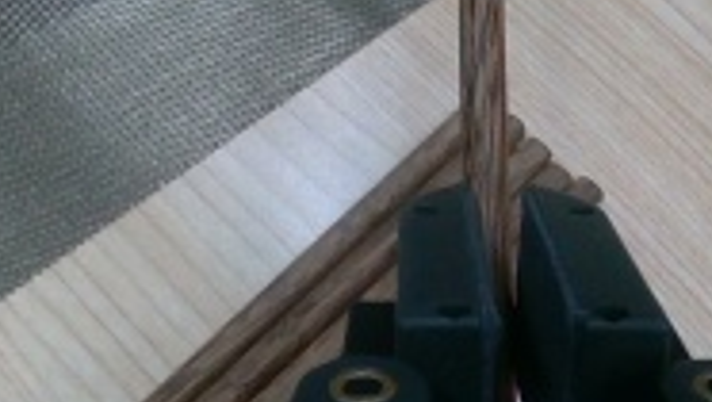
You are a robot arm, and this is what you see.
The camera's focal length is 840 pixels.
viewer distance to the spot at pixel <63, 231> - 171 millimetres
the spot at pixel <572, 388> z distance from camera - 74 millimetres
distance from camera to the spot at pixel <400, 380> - 72 millimetres
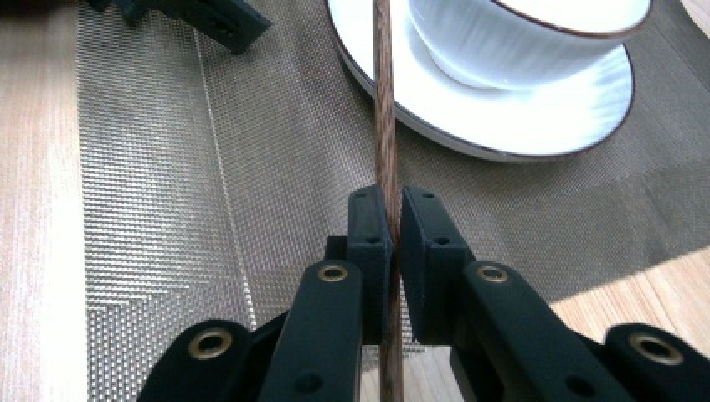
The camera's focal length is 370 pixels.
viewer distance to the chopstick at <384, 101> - 114 millimetres
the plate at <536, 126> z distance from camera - 205 millimetres
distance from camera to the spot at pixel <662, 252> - 197 millimetres
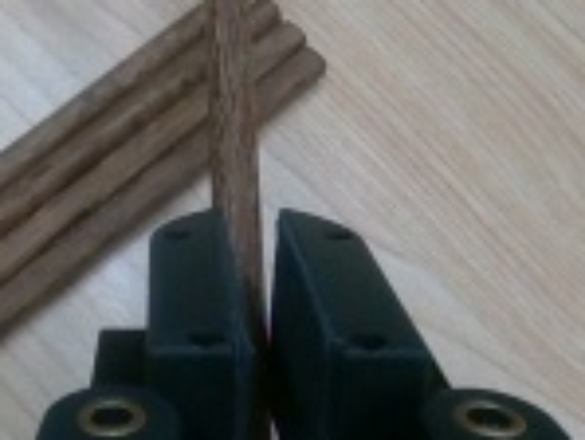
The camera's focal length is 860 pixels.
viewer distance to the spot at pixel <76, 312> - 144 millimetres
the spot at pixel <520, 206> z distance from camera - 179 millimetres
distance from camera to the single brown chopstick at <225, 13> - 127 millimetres
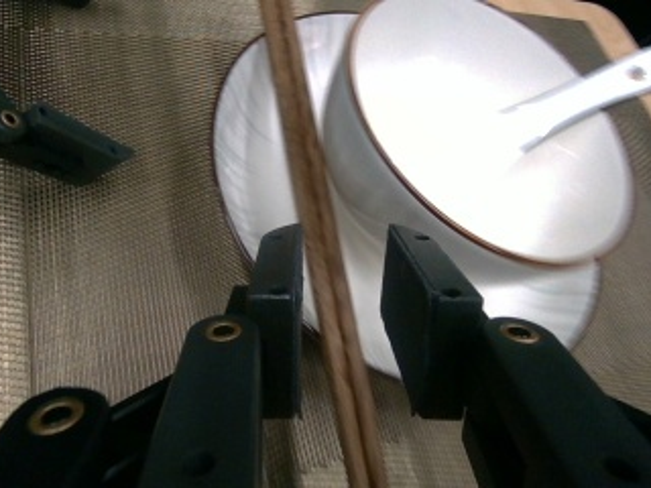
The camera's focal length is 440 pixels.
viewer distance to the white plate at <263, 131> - 179 millimetres
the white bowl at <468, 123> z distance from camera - 181 millimetres
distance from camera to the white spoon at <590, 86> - 176 millimetres
